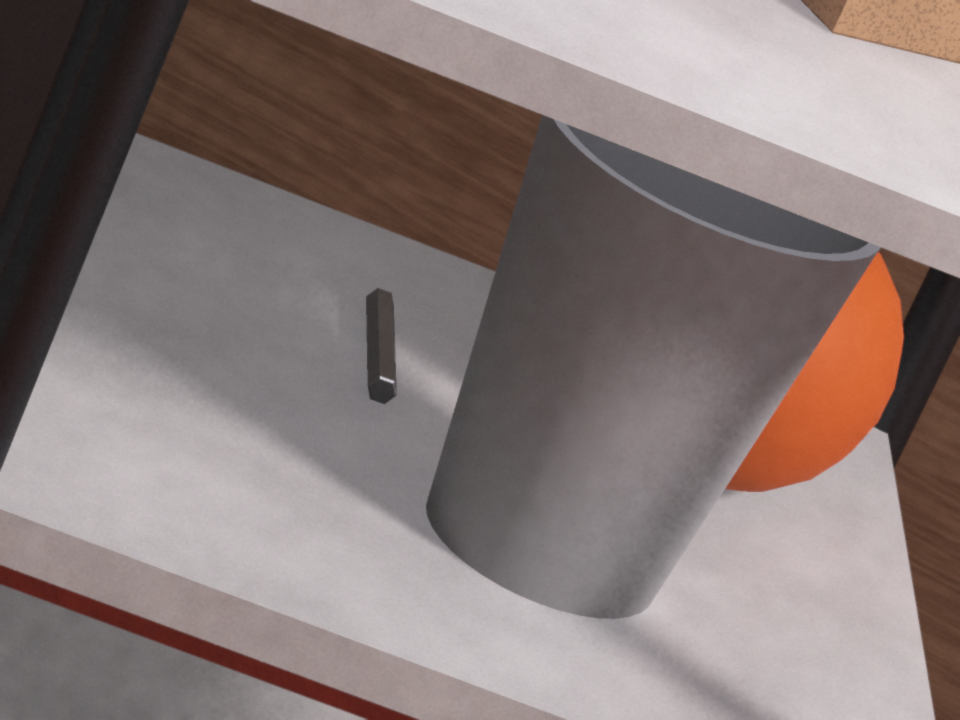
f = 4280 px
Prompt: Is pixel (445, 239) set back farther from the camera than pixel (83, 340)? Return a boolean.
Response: True

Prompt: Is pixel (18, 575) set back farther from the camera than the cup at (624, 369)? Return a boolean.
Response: True

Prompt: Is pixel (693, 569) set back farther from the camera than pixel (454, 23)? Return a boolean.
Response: True

